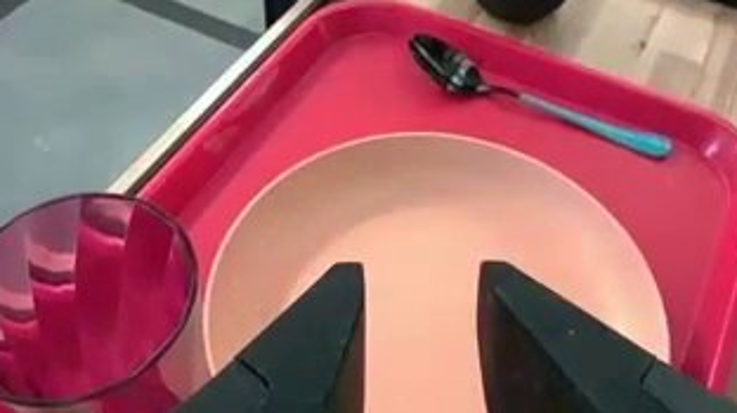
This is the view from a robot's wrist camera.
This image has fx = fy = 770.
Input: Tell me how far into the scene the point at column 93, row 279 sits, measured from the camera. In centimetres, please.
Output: 31.9 cm
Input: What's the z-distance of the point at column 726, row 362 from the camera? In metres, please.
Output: 0.432 m
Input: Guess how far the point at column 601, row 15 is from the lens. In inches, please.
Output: 25.7 in
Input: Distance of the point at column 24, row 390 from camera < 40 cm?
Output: yes
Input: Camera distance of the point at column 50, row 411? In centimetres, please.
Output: 25.4 cm
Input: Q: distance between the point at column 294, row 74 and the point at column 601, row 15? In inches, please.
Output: 10.8 in
